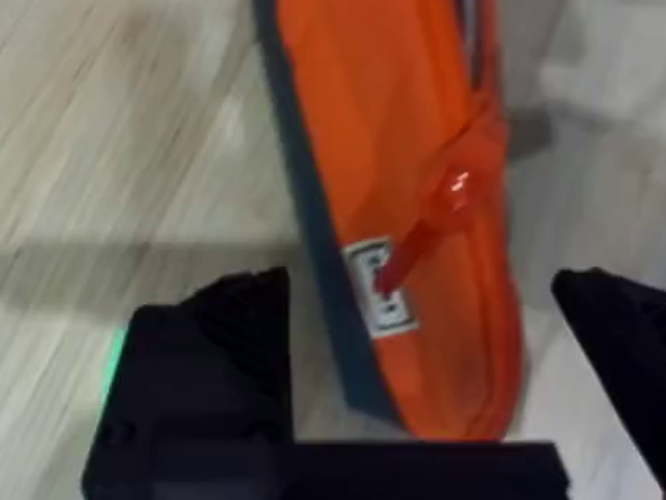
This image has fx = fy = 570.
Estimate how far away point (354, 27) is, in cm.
19.6
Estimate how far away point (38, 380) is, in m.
0.227
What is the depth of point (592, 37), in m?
0.305
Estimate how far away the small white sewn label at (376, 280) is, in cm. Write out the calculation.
Physical size ≈ 3.5 cm
Edge pixels: (363, 242), (395, 333)
Apparent size = √((395 − 363)² + (333 − 242)²) = 96 px
Depth = focal length × physical size / apparent size = 570 × 3.5 / 96 = 20.8 cm
